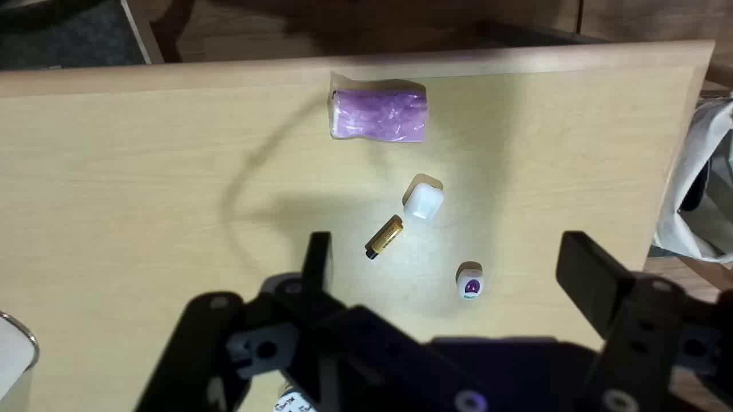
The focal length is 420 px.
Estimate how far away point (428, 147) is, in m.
0.547
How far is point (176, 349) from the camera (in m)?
0.091
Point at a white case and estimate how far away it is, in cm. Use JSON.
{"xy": [424, 201], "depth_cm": 56.2}
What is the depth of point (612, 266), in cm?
12.9
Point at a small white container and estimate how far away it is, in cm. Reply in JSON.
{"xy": [470, 284], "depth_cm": 63.4}
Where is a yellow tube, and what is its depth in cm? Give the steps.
Location: (386, 238)
Opposite edges: (366, 255), (401, 219)
Size in pixels = √((401 − 366)² + (255 − 219)²) = 50 px
Physical size ≈ 7.4 cm
Distance = focal length × physical size ÷ size in pixels = 420 × 7.4 ÷ 50 = 62.2 cm
